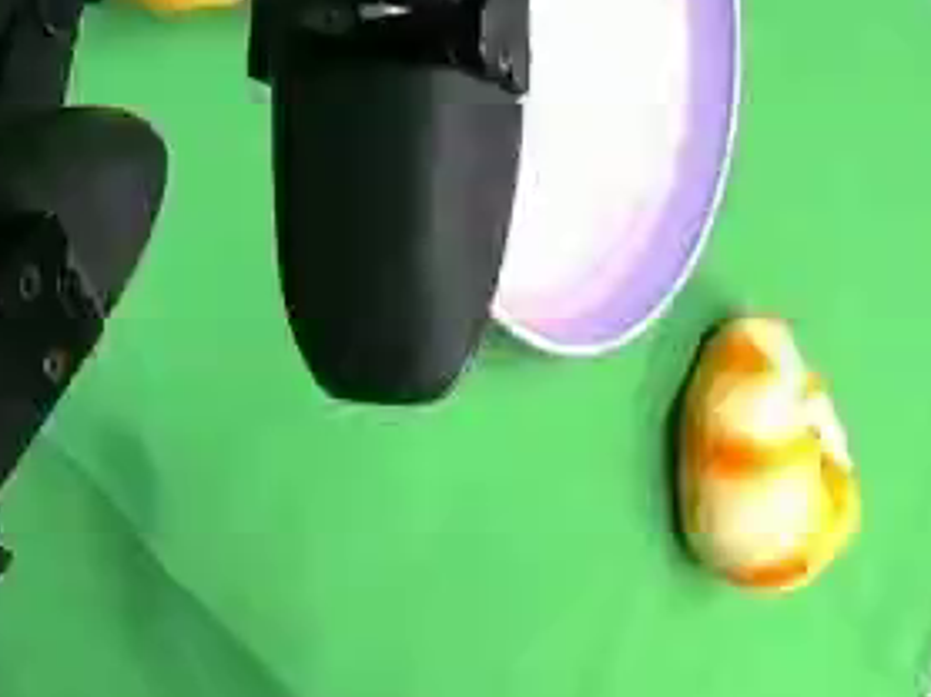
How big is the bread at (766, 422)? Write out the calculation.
Real size: about 10.2 cm
Edges: (766, 316), (766, 591)
Size in the image = 591 - 316 = 275 px
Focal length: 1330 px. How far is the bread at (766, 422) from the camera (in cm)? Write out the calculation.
Distance from the camera = focal length * real size / size in the image = 1330 * 10.2 / 275 = 49.3 cm
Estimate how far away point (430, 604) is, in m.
0.380
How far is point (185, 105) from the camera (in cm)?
30.8
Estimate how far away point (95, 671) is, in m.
0.290
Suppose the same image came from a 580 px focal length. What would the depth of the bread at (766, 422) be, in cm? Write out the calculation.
Distance from the camera = focal length * real size / size in the image = 580 * 10.2 / 275 = 21.5 cm
